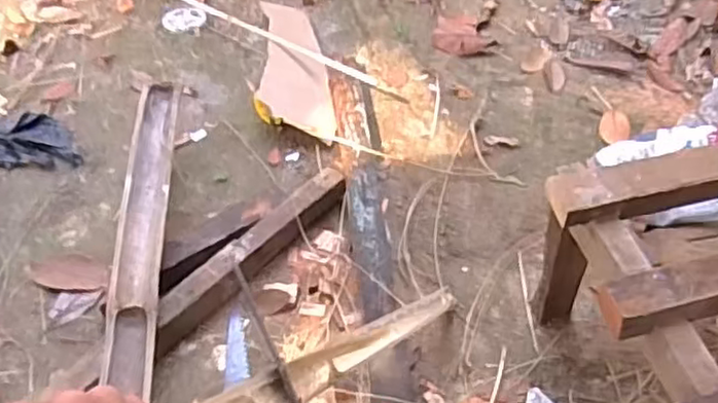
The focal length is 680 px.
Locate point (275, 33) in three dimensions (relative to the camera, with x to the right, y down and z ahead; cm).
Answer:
(-18.2, -37.9, 164.2)

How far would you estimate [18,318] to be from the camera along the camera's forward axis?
115.3 cm

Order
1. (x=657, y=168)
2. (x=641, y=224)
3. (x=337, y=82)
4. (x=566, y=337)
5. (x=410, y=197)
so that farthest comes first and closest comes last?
(x=337, y=82), (x=410, y=197), (x=641, y=224), (x=566, y=337), (x=657, y=168)

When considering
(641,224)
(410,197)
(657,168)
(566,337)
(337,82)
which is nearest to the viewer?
(657,168)

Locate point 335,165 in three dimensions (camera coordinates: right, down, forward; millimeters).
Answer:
(-37, -64, 1284)

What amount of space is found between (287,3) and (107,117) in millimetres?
522

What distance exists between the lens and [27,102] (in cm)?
152.0

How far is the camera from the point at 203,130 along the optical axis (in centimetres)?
142.4

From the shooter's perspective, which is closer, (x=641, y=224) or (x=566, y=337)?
(x=566, y=337)

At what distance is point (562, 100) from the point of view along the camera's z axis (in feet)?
4.689

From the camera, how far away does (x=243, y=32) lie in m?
1.674

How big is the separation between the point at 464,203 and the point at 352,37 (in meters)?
0.575

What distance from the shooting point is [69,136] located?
1.444 m

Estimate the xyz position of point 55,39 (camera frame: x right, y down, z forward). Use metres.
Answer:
(-0.680, -0.361, 1.690)

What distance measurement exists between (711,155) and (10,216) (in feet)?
3.905

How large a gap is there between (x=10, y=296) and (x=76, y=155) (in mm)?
332

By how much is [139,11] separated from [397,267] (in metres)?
1.016

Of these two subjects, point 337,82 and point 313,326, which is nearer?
point 313,326

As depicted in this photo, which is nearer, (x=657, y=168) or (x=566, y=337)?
(x=657, y=168)

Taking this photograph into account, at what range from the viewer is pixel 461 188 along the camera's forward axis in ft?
4.117

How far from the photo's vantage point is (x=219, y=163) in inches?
53.75

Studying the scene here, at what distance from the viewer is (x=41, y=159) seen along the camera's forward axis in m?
1.402

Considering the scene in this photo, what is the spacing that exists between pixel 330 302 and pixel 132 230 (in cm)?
33.1
